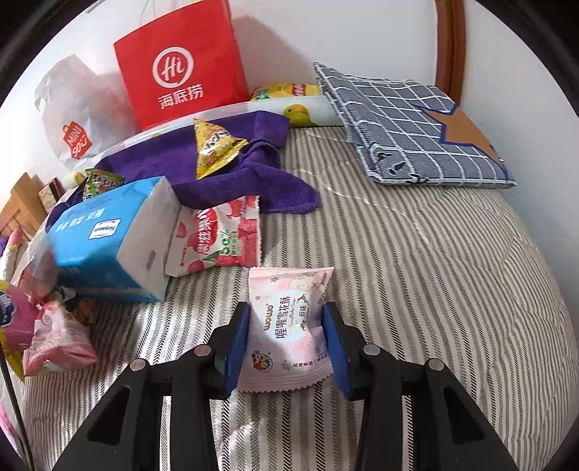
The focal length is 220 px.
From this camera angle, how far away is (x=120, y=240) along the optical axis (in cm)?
10.1

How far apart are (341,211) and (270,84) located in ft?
1.217

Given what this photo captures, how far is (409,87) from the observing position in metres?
0.289

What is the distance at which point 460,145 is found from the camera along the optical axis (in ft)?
0.688

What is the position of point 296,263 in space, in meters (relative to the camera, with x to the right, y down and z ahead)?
(0.007, 0.008, 0.152)

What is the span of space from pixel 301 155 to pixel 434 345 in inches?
9.52

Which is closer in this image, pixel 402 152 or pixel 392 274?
pixel 392 274

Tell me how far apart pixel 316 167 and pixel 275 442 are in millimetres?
246

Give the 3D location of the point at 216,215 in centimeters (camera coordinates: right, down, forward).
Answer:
(-5.0, -2.6, 15.4)

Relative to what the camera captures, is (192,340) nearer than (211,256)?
Yes

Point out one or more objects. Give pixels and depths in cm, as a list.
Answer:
- striped bedcover [415,275]: 13.6 cm
- pink snack packet [289,326]: 10.1 cm
- red fruit-candy packet [220,236]: 14.9 cm

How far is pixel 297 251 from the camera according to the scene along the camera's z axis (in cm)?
15.8

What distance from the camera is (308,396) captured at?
0.315 feet

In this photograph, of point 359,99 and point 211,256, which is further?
point 359,99

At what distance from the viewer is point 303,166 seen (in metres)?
0.238

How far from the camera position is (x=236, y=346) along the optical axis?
3.37 inches

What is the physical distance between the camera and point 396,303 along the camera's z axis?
125 mm

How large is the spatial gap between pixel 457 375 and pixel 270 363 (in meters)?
0.112
